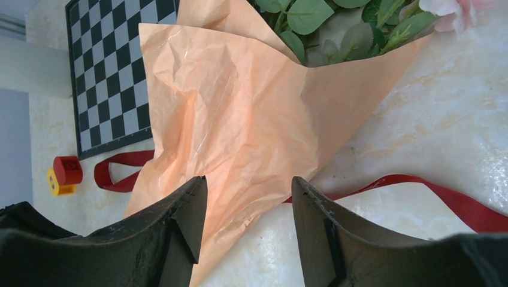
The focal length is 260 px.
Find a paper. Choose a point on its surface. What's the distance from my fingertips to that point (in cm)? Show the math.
Where the fingertips would meet: at (247, 181), depth ≈ 14.9 cm
Paper: at (256, 116), depth ≈ 22.6 cm
Ahead = object depth - fingertip depth = 22.6 - 14.9 = 7.7 cm
Right of the fingertips ≈ 0.6 cm
Down from the fingertips ≈ -4.6 cm
Total distance = sqrt(ahead^2 + right^2 + down^2) = sqrt(7.7^2 + 0.6^2 + (-4.6)^2) = 9.0 cm
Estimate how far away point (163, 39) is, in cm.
23.9
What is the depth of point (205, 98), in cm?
24.0
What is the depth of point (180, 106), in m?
0.255
